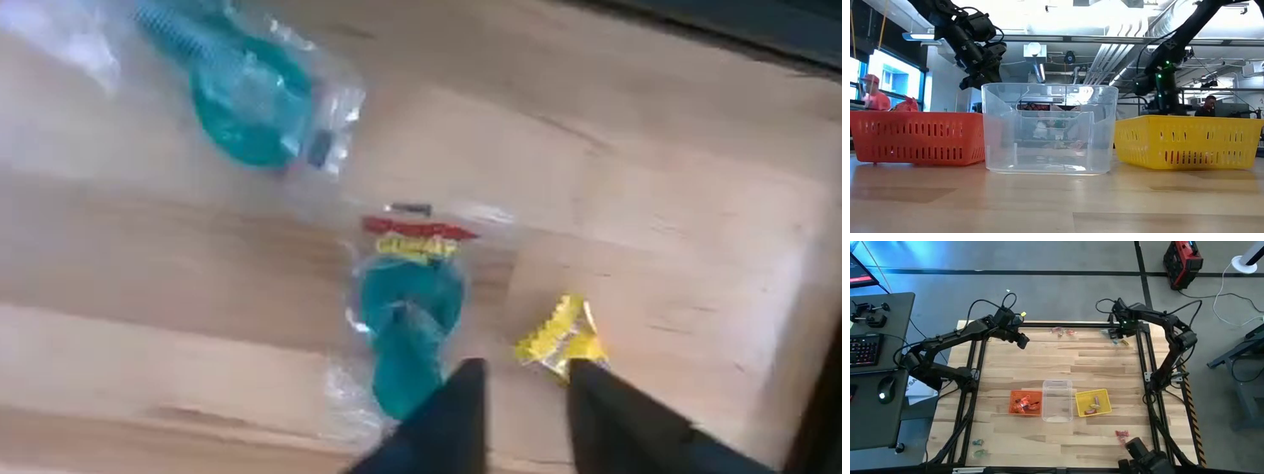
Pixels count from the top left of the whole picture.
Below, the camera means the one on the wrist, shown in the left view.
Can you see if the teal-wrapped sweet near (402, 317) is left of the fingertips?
yes

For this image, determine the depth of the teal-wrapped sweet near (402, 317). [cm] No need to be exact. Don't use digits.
twelve centimetres

